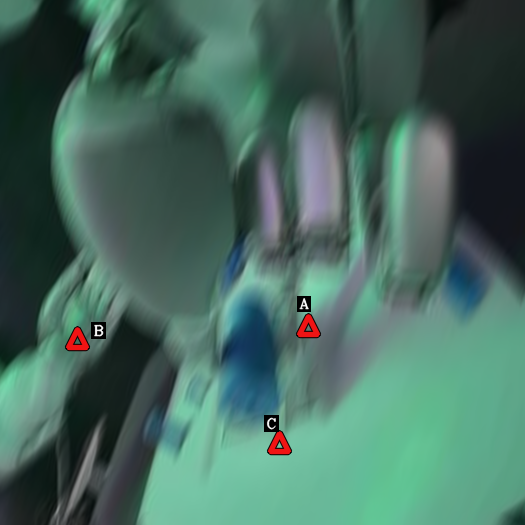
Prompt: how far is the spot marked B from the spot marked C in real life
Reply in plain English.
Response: The real-world distance between the spot marked C and the spot marked B is approximately 29.3 cm.

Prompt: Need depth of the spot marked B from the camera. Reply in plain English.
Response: The spot marked B has a depth from the camera of 23.1 cm.

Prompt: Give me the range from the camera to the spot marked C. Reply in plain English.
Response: Looking through the camera, the spot marked C is about 11.8 cm away.

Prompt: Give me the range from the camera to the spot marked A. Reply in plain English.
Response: From the viewpoint of this photo, the spot marked A is 14.5 cm away.

